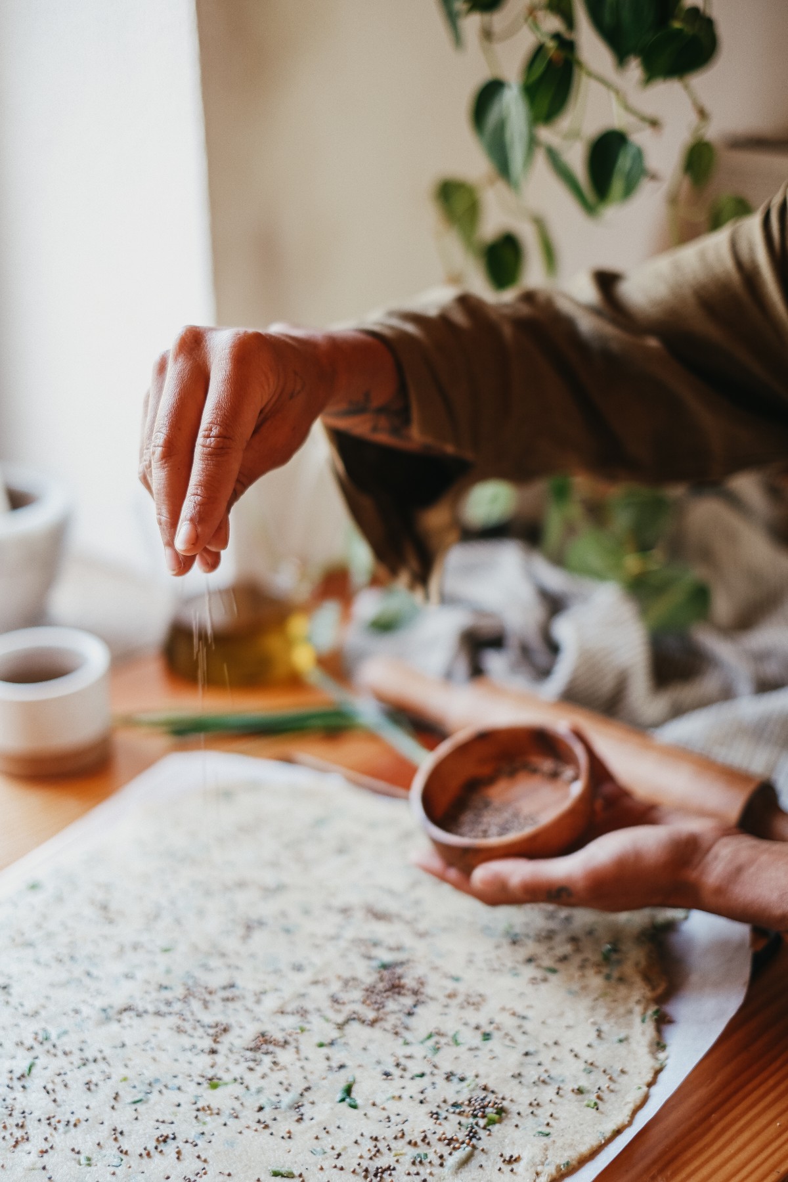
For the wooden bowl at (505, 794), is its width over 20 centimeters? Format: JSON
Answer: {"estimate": false}
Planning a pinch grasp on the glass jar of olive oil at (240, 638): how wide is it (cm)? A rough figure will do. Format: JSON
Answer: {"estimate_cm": 10}
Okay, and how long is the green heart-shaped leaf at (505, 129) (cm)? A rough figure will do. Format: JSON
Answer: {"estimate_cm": 8}
